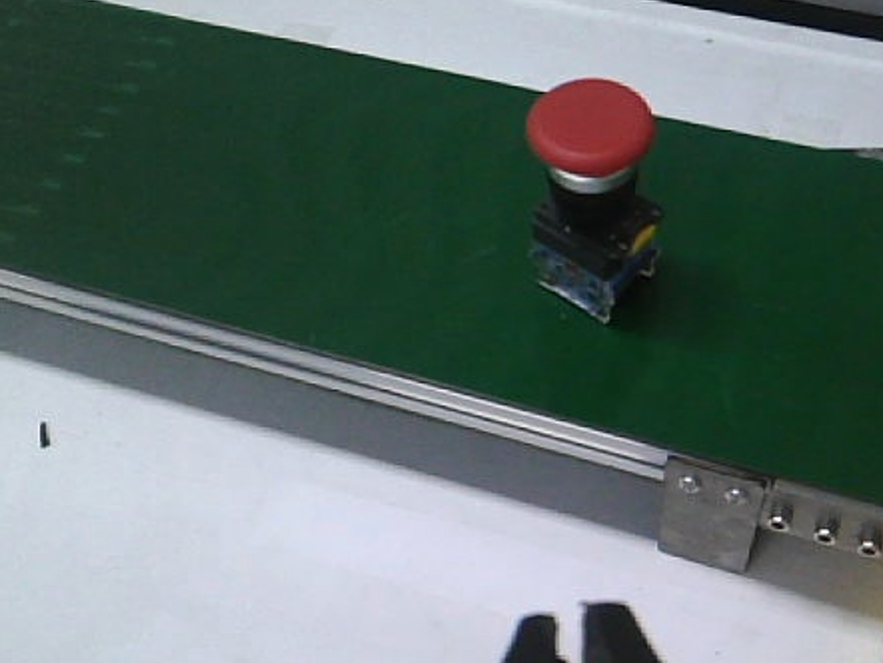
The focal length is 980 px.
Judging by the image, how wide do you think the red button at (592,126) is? 1.5 inches
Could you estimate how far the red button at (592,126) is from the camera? 11.6 inches
